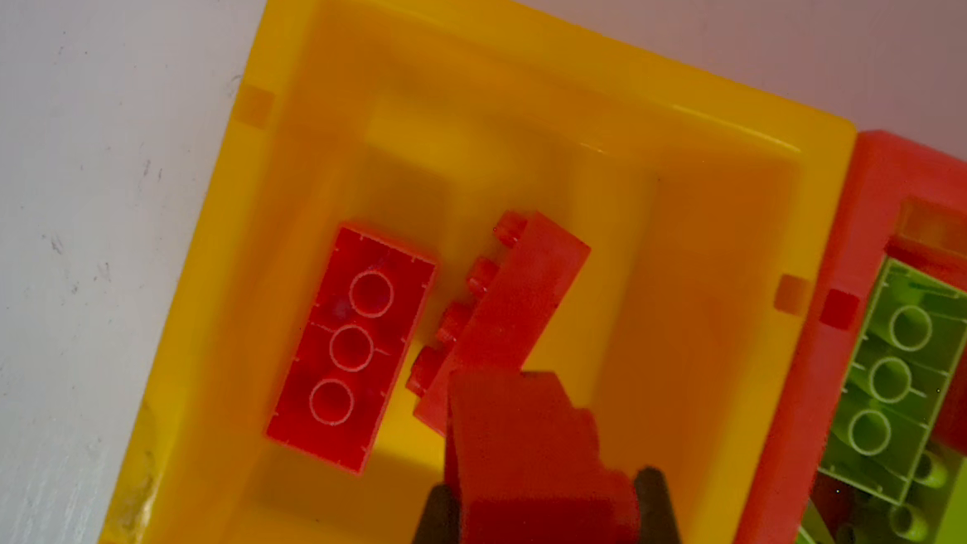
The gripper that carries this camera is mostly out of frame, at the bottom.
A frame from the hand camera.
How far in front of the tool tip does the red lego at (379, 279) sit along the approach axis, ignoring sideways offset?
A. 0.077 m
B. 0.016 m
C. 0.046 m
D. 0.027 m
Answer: A
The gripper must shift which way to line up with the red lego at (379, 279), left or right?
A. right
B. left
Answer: B
